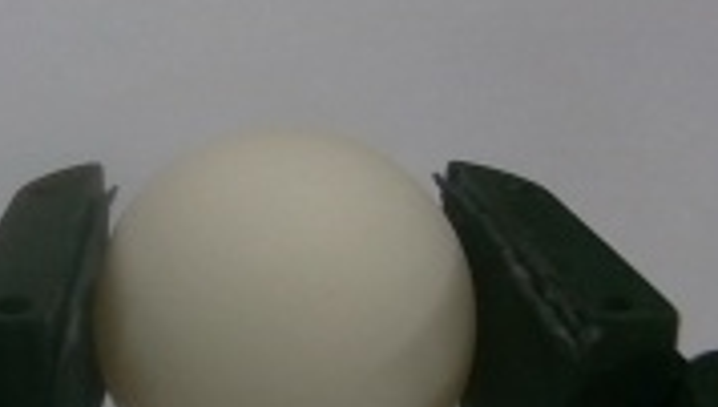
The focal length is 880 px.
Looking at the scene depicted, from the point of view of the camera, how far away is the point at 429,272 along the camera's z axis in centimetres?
7.6

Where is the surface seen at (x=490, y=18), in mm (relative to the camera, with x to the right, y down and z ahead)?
(49, -72, 353)

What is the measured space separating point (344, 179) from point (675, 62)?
32.1 centimetres

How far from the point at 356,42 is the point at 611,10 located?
12.2 cm

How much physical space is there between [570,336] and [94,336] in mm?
49

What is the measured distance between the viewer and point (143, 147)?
25.4 centimetres

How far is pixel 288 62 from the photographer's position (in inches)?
11.77

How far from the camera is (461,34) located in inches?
13.41

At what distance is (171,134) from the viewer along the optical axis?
0.261m

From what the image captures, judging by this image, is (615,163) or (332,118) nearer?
(332,118)

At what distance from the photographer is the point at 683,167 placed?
12.65 inches

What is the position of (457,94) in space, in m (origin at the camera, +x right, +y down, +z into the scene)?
(0.032, -0.038, 0.314)

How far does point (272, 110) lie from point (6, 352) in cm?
21.5

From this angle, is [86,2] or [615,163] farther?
[615,163]

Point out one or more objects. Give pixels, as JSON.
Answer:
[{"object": "ball", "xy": [284, 312]}]

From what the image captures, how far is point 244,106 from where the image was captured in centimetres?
27.8

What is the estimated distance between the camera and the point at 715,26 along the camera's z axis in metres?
0.396
